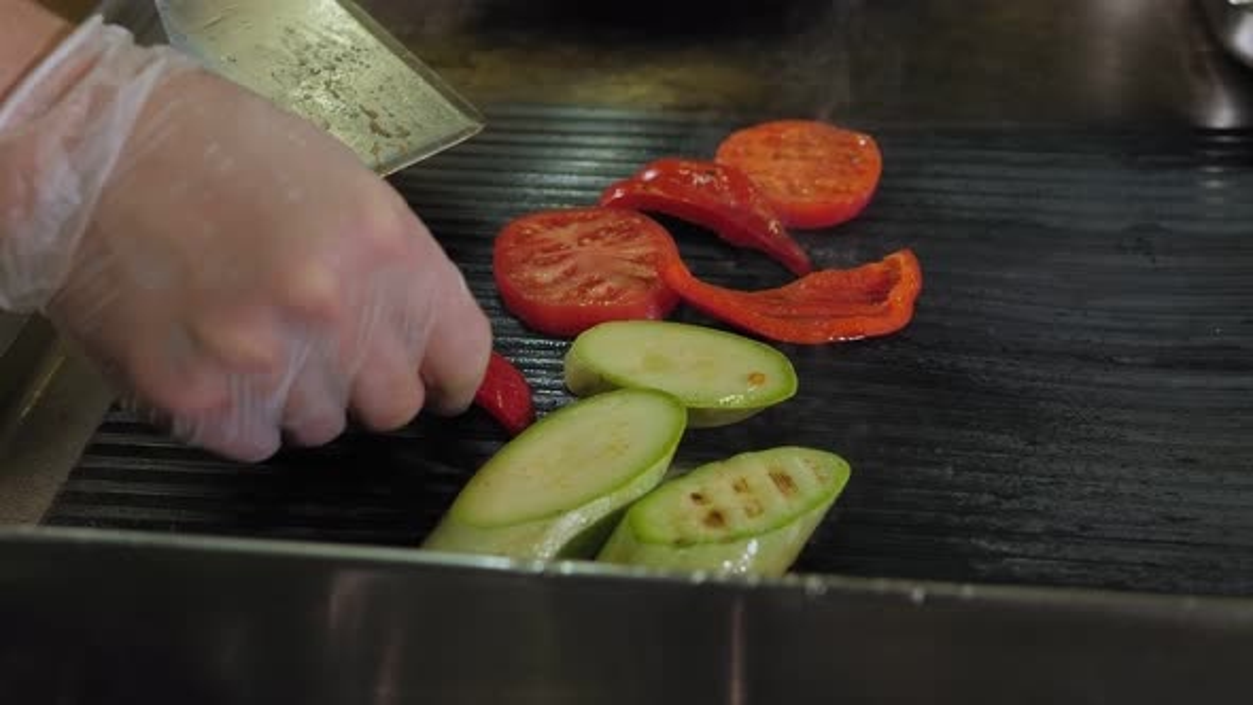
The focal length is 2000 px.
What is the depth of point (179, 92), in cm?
60.7
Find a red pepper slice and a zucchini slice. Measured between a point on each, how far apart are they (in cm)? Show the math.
Red pepper slice: at (814, 302), depth: about 75.6 cm
Zucchini slice: at (565, 478), depth: about 64.7 cm
Gap in the image plane: about 10.9 cm
Depth gap = 75.6 - 64.7 = 10.9 cm
Total distance = sqrt(gap in the image plane^2 + depth gap^2) = sqrt(10.9^2 + 10.9^2) = 15.4 cm
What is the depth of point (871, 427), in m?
0.706
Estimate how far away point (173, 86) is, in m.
0.608
